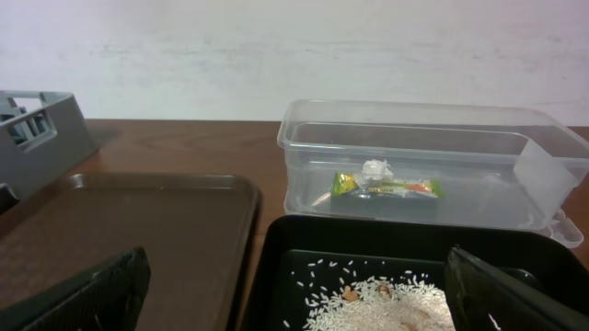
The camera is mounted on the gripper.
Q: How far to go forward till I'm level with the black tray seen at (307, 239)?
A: About 18.1 cm.
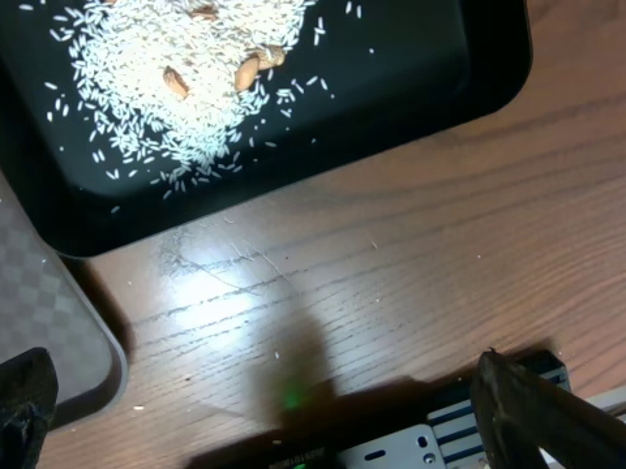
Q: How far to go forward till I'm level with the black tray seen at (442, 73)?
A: About 19.2 cm.
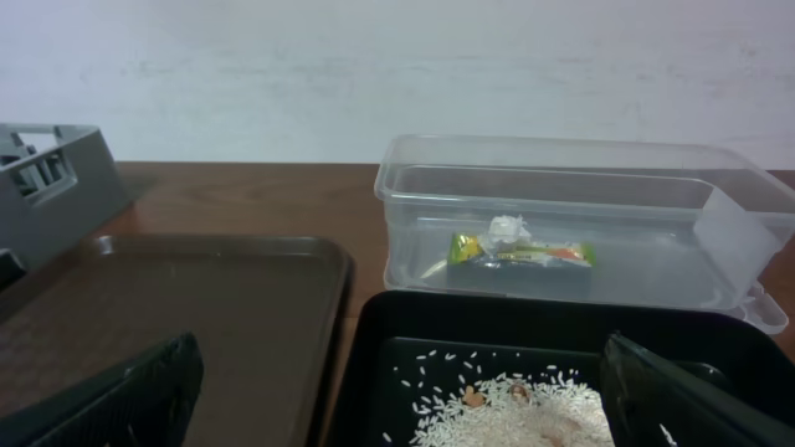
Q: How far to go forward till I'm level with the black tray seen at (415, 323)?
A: About 18.1 cm.
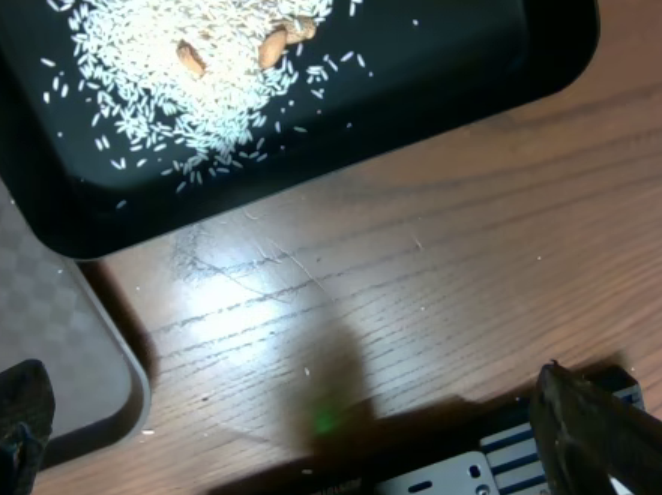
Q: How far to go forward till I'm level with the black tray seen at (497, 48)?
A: About 19.2 cm.
